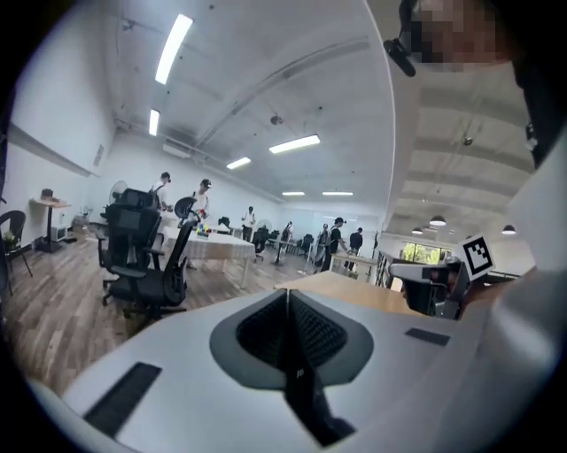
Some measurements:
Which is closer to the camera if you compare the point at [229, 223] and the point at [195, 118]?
The point at [195, 118]

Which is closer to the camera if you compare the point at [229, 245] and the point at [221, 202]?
The point at [229, 245]

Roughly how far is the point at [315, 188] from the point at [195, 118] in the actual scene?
5.61 m

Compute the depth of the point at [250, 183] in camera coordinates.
5.85 m

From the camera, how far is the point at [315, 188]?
6.49 m

